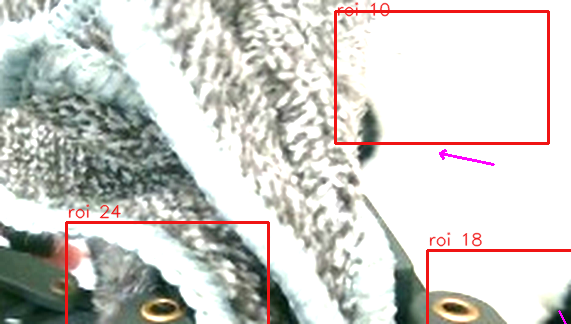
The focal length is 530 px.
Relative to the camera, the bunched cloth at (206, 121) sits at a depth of 7.3 centimeters.
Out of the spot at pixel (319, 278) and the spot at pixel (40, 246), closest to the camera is the spot at pixel (319, 278).
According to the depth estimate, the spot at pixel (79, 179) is 8.6 centimeters from the camera.
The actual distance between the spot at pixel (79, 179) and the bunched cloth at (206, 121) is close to 2.9 centimeters.
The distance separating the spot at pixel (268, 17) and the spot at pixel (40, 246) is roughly 12.1 centimeters.
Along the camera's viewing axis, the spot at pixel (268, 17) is 8.4 centimeters out.
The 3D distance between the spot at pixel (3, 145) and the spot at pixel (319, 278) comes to 5.6 centimeters.
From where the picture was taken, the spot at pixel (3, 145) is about 8.5 centimeters away.
